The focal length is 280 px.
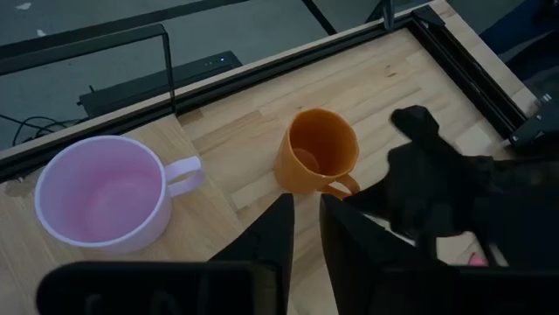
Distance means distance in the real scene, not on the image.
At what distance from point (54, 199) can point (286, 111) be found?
0.31 m

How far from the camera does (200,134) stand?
388 millimetres

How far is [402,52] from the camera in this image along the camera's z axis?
57.2 cm

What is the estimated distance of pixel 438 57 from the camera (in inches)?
23.41

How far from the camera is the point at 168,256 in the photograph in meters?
0.28

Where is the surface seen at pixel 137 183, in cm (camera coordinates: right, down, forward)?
(-14.8, 2.3, 28.9)

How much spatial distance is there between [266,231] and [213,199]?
253mm

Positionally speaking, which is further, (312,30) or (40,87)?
(312,30)

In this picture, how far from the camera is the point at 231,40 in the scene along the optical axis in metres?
1.70

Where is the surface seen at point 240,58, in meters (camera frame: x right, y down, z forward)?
(-0.240, -0.602, 1.664)

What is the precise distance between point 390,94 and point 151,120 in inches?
15.87

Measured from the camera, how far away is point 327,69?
19.54 inches

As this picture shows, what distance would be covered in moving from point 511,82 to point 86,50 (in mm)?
795

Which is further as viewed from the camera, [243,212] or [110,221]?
[243,212]

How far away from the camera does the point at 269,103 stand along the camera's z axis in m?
0.44

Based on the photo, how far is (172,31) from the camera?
1618 mm

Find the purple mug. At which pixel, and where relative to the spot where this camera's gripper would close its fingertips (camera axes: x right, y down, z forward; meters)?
(103, 194), offset (-0.186, 0.015, 0.168)

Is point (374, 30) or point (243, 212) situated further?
point (374, 30)
